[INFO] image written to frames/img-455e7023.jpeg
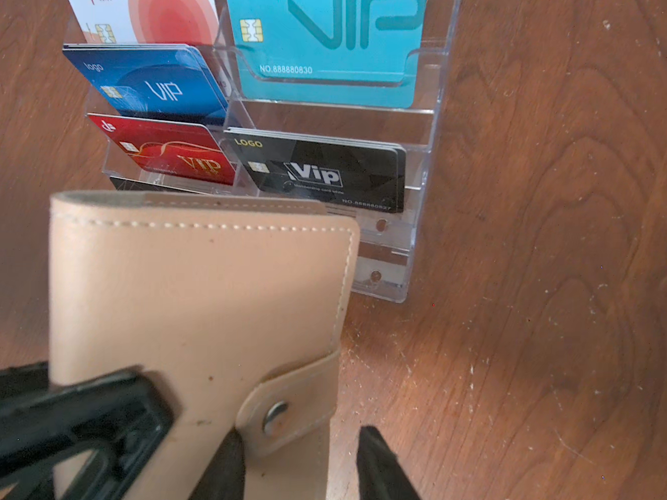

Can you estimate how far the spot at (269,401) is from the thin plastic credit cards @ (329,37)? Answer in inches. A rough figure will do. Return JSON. {"answer_in": 5}
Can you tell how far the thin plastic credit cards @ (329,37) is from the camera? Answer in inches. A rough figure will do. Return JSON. {"answer_in": 6}
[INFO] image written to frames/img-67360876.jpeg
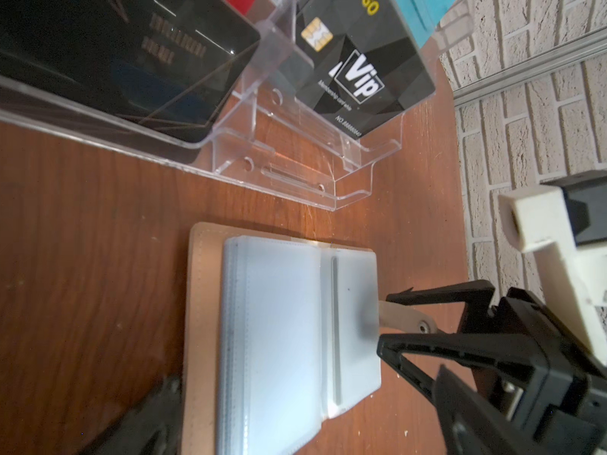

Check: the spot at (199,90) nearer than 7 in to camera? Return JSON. {"answer": true}
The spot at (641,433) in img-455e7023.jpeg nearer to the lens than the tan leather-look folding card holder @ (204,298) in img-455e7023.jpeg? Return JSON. {"answer": false}
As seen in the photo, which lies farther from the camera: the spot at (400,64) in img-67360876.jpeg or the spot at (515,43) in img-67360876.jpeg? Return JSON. {"answer": "spot at (515,43) in img-67360876.jpeg"}
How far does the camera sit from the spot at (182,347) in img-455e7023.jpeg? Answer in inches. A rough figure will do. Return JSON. {"answer_in": 3}
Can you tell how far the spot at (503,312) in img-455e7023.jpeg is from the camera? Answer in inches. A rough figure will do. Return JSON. {"answer_in": 8}
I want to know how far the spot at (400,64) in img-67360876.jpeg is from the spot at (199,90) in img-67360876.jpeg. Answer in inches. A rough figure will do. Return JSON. {"answer_in": 4}
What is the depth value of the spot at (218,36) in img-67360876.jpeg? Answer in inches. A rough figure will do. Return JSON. {"answer_in": 3}
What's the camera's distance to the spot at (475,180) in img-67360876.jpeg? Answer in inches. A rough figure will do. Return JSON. {"answer_in": 26}
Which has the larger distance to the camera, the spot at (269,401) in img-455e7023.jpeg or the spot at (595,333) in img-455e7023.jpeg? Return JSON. {"answer": "spot at (595,333) in img-455e7023.jpeg"}
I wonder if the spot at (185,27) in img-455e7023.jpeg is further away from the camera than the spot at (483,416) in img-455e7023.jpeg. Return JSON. {"answer": false}
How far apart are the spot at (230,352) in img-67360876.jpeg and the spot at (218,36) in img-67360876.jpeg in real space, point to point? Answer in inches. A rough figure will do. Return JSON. {"answer_in": 4}
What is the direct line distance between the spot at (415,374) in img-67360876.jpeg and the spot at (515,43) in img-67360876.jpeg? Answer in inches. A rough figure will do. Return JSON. {"answer_in": 29}
